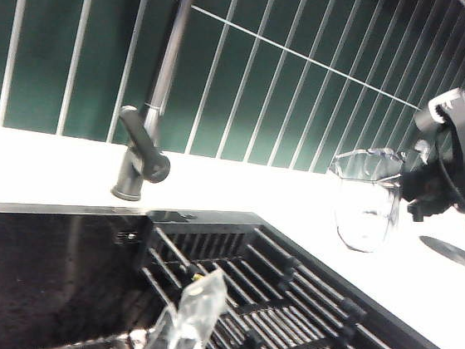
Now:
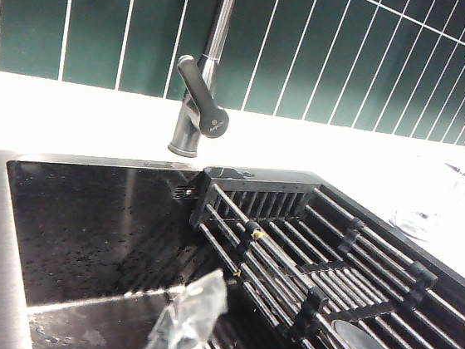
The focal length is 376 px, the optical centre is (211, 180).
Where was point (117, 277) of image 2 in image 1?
[54, 328]
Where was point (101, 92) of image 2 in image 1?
[43, 138]
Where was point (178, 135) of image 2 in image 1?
[122, 179]
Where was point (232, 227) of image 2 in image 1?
[174, 270]
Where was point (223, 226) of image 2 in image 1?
[165, 270]
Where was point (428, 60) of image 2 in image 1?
[355, 108]
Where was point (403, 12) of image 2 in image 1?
[330, 66]
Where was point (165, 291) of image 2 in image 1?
[106, 340]
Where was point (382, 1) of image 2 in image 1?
[311, 56]
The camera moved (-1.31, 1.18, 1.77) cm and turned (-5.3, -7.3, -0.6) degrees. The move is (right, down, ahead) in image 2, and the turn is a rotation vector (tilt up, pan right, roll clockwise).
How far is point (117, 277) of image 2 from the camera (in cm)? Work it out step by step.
Match in image 1: (54, 328)
Lens distortion: small
Corrected for the turn = (54, 328) rotated by (5.3, 7.3, 0.6) degrees = (110, 283)
Shift in x = 110 - 117 = -7 px, too small to triangulate
Depth ≈ 52.6 cm
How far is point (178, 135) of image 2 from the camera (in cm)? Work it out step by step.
Match in image 1: (122, 179)
Lens distortion: small
Corrected for the turn = (122, 179) rotated by (5.3, 7.3, 0.6) degrees = (171, 144)
Shift in y = 144 - 135 = 9 px, too small to triangulate
Depth ≈ 54.2 cm
